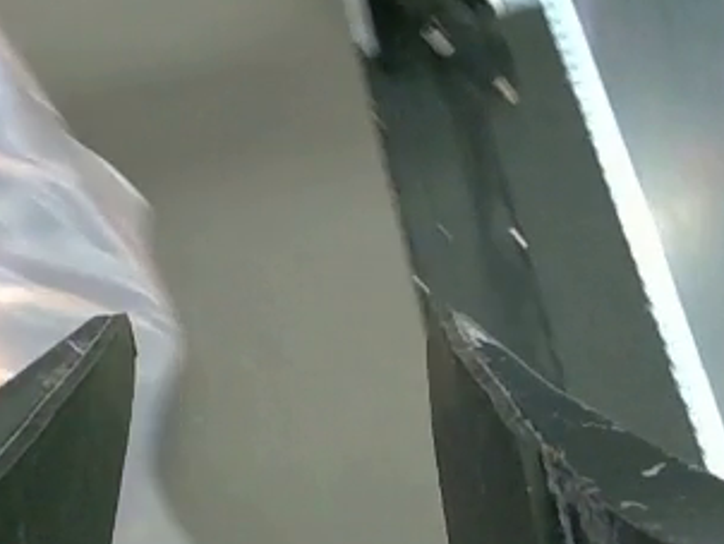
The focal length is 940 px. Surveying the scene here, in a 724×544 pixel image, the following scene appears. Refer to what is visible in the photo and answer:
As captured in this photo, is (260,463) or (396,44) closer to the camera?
(260,463)

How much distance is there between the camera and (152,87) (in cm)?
57.5

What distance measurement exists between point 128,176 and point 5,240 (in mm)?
312

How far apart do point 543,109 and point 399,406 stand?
0.624 feet

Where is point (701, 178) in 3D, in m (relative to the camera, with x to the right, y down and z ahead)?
(0.184, -0.052, 0.528)

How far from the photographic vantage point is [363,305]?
521 millimetres

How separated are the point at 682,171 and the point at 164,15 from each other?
0.328m

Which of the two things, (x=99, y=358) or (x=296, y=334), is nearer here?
(x=99, y=358)

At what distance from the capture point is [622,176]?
0.531 metres

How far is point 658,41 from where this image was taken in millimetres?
557

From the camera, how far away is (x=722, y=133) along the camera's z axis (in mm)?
536

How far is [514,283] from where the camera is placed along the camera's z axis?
1.693 ft

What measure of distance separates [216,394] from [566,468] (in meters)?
0.436

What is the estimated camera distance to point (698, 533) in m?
0.069

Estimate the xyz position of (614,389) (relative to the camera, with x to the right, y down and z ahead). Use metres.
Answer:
(0.127, 0.059, 0.494)

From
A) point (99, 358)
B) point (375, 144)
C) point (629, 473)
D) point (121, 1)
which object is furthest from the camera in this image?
point (121, 1)

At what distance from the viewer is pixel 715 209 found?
1.712ft

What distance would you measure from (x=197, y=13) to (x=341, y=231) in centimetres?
18.0

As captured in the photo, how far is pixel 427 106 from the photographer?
0.553m

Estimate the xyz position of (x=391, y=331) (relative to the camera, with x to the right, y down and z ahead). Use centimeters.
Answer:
(1.5, 3.2, 51.6)

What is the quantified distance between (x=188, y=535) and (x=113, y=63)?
0.294 meters

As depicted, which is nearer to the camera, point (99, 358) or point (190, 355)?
point (99, 358)

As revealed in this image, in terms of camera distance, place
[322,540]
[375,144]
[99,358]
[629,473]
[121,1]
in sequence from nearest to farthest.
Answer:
[629,473]
[99,358]
[322,540]
[375,144]
[121,1]
